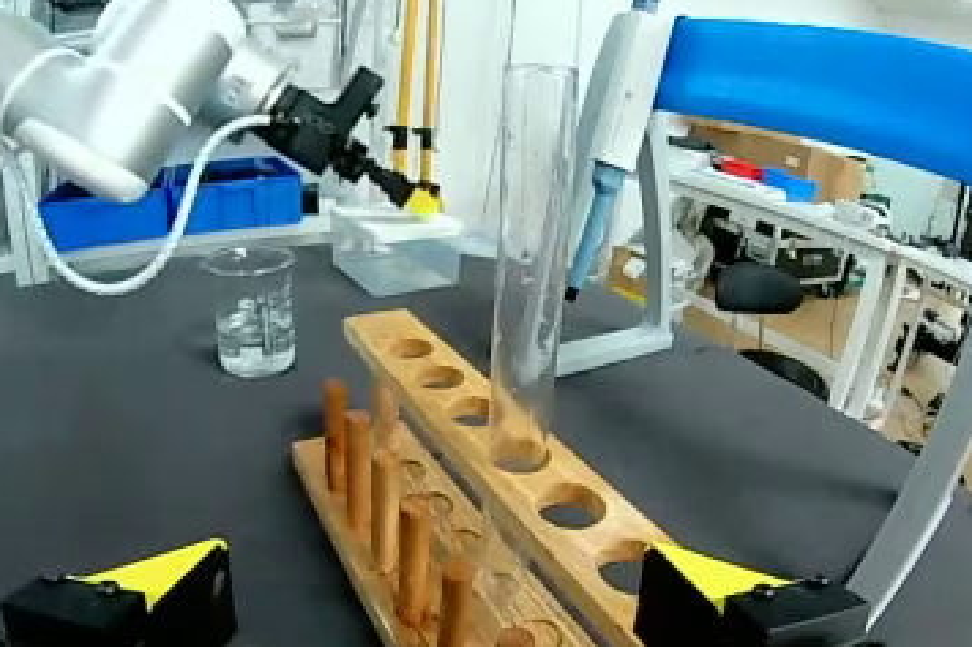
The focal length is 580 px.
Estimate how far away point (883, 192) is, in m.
4.289
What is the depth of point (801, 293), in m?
1.433
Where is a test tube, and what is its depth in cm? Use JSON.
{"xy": [533, 91], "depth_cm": 14.0}
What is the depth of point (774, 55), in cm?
24.6
